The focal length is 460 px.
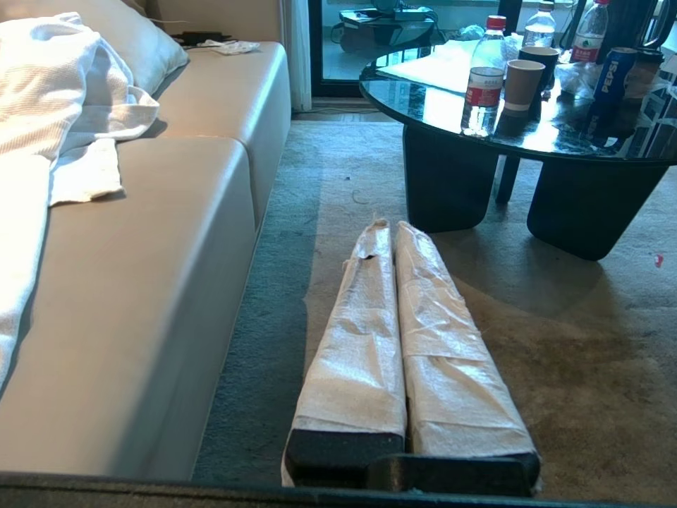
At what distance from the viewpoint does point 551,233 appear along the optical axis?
136.1cm

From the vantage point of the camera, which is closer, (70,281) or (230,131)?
(70,281)

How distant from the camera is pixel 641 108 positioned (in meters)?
1.074

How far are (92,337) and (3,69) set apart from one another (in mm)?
569

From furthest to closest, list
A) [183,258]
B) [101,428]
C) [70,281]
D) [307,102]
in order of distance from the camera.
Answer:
1. [307,102]
2. [183,258]
3. [70,281]
4. [101,428]

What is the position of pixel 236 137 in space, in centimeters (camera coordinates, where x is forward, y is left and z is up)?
(94.1, 20.7, 23.7)

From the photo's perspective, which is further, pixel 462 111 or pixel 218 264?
pixel 462 111

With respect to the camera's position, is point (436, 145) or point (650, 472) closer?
point (650, 472)

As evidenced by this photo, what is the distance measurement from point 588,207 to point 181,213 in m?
1.080

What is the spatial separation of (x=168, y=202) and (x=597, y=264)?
1179 mm

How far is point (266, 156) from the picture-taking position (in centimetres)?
116.9

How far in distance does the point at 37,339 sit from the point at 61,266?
114 mm

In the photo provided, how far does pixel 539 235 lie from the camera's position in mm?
1393

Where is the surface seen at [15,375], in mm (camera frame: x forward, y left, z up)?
(431, 304, -115)

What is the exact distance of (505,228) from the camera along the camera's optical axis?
144.3 centimetres

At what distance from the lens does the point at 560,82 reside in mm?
1147

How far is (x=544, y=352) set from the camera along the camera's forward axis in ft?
3.380

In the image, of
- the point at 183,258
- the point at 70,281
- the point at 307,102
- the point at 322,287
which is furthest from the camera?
the point at 307,102

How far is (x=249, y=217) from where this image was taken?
97.4 centimetres

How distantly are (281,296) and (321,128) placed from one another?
1142 mm

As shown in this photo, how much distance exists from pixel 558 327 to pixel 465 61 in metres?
0.789

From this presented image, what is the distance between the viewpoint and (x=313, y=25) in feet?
7.540

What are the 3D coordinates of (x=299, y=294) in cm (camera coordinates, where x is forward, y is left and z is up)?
(119.0, 10.1, -10.6)
